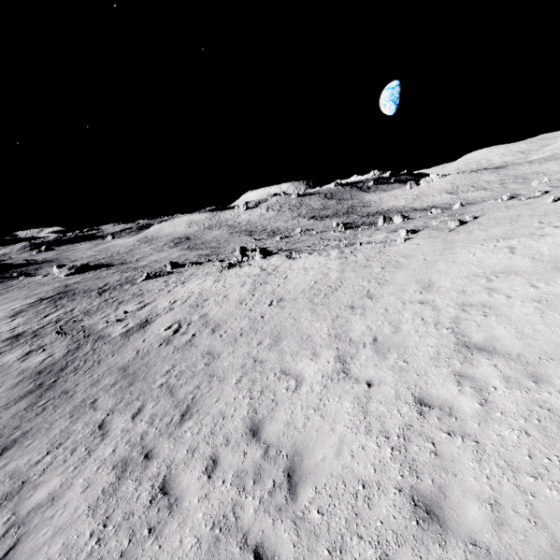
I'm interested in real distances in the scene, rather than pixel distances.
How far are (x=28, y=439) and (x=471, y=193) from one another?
79355 mm

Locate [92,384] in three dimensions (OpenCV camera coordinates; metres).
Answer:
(-7.60, 4.25, 12.29)

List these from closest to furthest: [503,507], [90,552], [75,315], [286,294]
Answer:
[503,507], [90,552], [286,294], [75,315]

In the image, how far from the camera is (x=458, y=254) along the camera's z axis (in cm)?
1247

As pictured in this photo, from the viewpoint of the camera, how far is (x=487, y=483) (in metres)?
4.57

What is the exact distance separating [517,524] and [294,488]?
3401mm

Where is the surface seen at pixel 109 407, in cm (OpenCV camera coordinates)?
(-577, 433, 1029)

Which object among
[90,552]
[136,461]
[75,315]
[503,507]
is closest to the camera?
[503,507]

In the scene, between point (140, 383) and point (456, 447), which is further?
point (140, 383)

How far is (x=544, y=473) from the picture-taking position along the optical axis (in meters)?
4.41

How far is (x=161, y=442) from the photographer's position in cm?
791

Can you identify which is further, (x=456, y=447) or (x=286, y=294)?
(x=286, y=294)

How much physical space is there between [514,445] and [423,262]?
9.45 m

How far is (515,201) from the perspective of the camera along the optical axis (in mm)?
16192

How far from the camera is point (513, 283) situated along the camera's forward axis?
9091mm

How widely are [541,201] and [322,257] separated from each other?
1249 centimetres

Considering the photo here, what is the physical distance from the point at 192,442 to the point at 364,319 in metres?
6.59

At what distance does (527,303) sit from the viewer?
8046 millimetres

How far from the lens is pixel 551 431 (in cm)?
490

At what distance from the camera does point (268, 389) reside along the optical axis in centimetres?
870

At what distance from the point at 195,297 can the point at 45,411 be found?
1154cm

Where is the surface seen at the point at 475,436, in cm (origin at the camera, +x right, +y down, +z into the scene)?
(352, 281, 531)

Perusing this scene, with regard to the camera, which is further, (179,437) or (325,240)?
(325,240)
